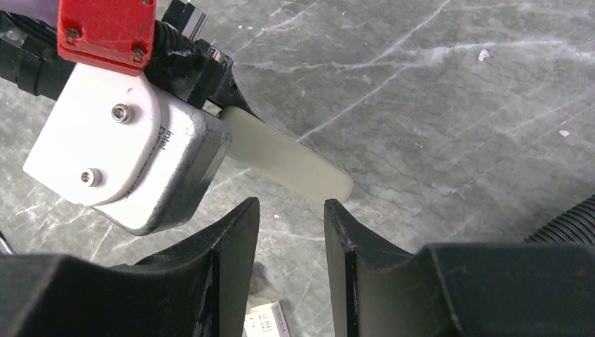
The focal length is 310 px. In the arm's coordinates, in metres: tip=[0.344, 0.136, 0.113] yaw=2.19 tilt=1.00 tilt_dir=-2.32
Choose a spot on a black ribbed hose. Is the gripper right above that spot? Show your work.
Black ribbed hose: pixel (571, 228)
Where the gripper would land: (335, 202)
Error right in the picture ~ 0.148 m
Error up in the picture ~ -0.015 m
Picture right, in the arm's axes = (cos(yaw), sin(yaw)) = (cos(2.19), sin(2.19)) = (-0.580, 0.814)
Picture up, in the arm's axes = (-sin(yaw), cos(yaw)) = (-0.814, -0.580)
Move = error right * picture right + error up * picture up = 0.148 * (-0.580, 0.814) + (-0.015) * (-0.814, -0.580) = (-0.074, 0.129) m
Target = tip + move = (0.344, 0.136) + (-0.074, 0.129) = (0.270, 0.265) m
Length of the move = sqrt((-0.074)**2 + 0.129**2) = 0.149 m
Lined up (within 0.02 m)? 0.149 >= 0.02, so no
